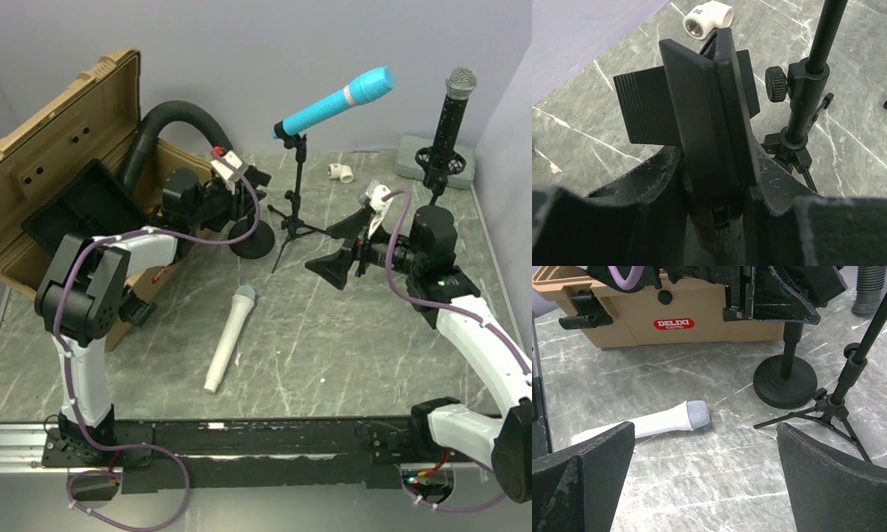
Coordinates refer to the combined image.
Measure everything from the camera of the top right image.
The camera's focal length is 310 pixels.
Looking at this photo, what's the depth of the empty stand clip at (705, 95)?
3.4in.
